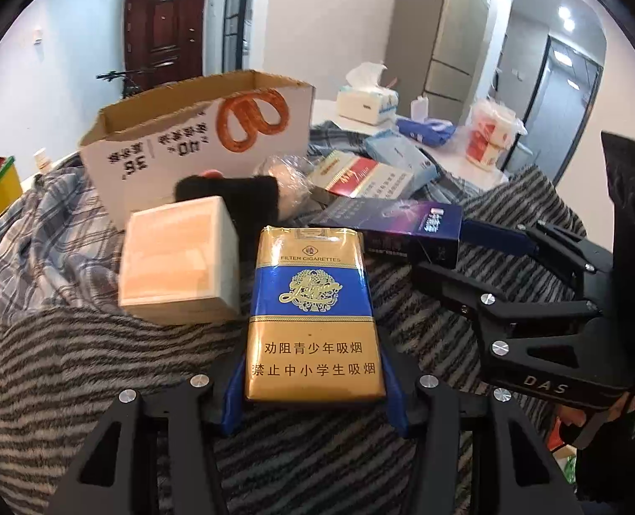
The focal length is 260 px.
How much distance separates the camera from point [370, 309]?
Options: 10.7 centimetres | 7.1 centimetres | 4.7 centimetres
10.7 centimetres
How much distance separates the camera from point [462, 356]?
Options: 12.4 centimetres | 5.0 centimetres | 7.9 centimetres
12.4 centimetres
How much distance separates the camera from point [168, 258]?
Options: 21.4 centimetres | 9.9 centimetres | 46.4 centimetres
9.9 centimetres
